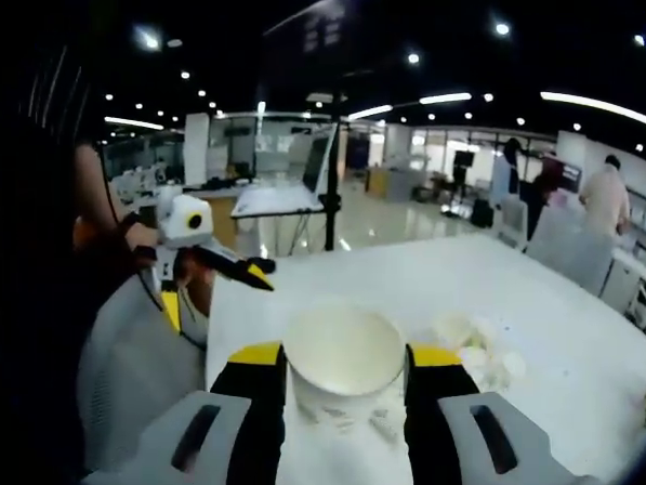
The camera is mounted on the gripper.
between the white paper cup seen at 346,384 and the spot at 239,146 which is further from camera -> the spot at 239,146
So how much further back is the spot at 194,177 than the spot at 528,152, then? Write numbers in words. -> two hundred fourteen centimetres
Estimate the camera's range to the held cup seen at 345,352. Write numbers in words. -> eleven centimetres
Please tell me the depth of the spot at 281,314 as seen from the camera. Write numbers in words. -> forty-five centimetres
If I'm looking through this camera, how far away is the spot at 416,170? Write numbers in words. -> four hundred eighty-three centimetres
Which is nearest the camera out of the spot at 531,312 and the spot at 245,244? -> the spot at 531,312
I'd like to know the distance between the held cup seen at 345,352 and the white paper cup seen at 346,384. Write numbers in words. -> two centimetres
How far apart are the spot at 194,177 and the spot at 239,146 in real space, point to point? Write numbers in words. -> one hundred forty-eight centimetres
